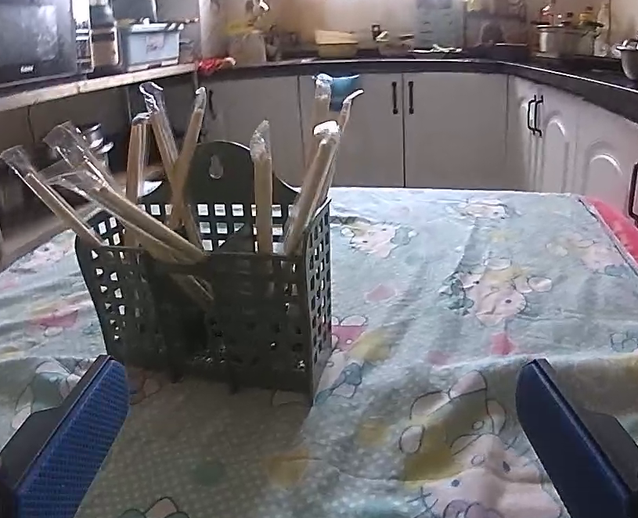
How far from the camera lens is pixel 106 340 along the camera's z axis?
0.353m

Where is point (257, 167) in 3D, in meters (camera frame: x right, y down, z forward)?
(-0.030, -0.045, 0.232)

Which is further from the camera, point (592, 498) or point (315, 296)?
point (315, 296)

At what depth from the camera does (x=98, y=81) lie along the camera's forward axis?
4.002 feet

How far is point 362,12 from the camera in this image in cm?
213.9

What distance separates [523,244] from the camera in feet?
1.709

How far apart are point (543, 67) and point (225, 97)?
4.118 feet

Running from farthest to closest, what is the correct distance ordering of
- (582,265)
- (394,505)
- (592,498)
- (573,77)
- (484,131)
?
(484,131)
(573,77)
(582,265)
(394,505)
(592,498)

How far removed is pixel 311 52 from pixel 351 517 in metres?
2.250

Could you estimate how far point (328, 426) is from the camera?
290 millimetres

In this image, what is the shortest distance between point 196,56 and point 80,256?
1948mm

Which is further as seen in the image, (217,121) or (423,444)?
(217,121)

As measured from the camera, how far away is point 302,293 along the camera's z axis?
28.7cm

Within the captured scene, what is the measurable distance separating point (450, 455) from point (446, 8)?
2.271 metres

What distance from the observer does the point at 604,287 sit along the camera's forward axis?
41.5 centimetres

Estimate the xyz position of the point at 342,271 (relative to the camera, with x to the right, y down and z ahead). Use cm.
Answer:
(2.4, 1.2, 49.3)

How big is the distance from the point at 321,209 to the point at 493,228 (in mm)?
339

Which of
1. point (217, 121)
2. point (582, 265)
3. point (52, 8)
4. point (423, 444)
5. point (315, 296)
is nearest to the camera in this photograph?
point (423, 444)

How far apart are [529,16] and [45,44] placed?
2009 millimetres

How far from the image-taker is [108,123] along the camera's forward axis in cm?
184.7

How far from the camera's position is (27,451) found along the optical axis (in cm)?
6.9

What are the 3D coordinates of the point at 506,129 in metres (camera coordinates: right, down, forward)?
(0.730, -0.496, 1.719)

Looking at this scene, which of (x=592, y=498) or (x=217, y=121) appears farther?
(x=217, y=121)
